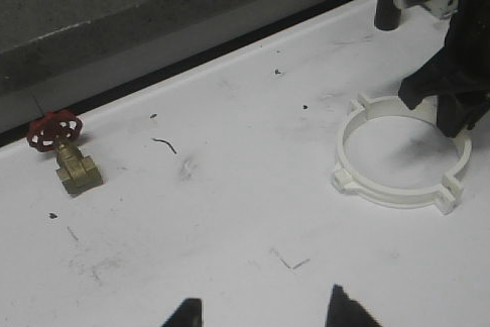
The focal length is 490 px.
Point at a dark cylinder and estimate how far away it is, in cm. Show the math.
Position in the image: (383, 24)
Opposite edges: (375, 15), (400, 15)
Size in the image = 400 − 375 = 25 px
Physical size ≈ 2.9 cm
Depth = focal length × physical size / size in the image = 490 × 2.9 / 25 = 56.8 cm
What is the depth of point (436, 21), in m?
0.597
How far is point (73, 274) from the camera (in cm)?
41.3
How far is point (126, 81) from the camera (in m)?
0.540
